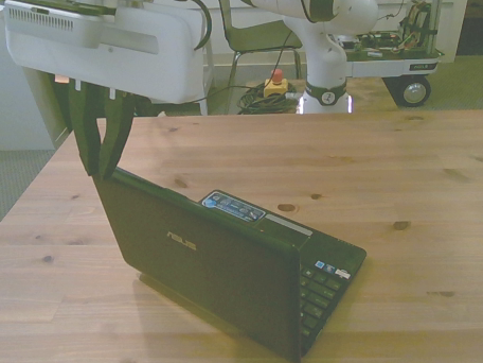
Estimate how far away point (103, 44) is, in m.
0.368
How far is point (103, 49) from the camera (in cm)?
36.9
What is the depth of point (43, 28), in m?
0.385
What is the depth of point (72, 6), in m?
0.353
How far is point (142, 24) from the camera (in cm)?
35.0
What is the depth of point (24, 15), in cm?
38.8
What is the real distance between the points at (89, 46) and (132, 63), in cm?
4.7
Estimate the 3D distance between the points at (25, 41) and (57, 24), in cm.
4.2
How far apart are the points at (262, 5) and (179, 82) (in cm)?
49.6
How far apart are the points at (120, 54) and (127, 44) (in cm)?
1.3
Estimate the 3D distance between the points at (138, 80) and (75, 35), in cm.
7.4
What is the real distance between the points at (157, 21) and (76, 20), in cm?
8.6
